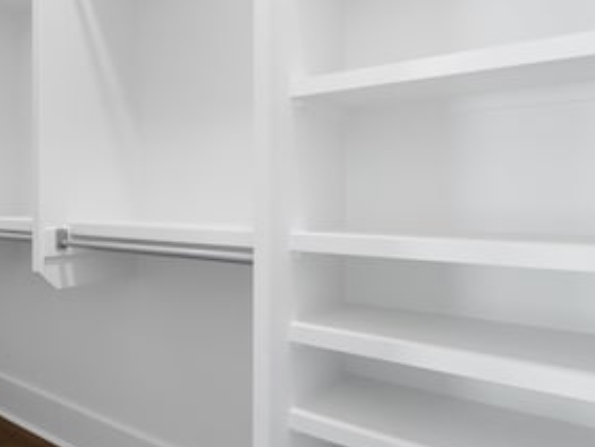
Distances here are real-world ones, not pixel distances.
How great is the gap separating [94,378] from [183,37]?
4.28ft

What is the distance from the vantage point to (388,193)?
109cm

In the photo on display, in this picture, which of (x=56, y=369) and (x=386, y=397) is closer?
(x=386, y=397)

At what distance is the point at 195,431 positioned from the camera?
60.2 inches

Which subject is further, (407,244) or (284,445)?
(284,445)

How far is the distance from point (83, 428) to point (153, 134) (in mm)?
1170

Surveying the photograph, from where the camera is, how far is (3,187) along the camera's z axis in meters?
1.98

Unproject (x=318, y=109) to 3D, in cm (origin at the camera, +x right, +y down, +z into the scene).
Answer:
(4, -25, 101)

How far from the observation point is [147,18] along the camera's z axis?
1.53 meters

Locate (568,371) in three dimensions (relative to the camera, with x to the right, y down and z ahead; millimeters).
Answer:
(376, 202, 688)

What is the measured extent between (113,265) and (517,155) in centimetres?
126

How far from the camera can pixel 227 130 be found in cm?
138

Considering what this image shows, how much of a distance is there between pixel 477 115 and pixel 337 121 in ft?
0.99

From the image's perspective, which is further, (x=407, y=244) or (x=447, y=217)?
(x=447, y=217)

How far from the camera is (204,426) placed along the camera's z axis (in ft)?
4.95

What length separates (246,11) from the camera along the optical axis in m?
1.32

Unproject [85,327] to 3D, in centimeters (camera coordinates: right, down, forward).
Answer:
(-83, 39, 184)

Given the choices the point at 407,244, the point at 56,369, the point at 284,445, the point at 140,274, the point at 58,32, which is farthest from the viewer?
the point at 56,369

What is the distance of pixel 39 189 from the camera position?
1.32m

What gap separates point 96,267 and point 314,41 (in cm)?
103

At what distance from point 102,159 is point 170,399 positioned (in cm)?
81

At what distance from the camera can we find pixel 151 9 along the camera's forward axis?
1514 mm

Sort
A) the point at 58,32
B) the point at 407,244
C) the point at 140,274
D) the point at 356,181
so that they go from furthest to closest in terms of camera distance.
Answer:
the point at 140,274
the point at 58,32
the point at 356,181
the point at 407,244
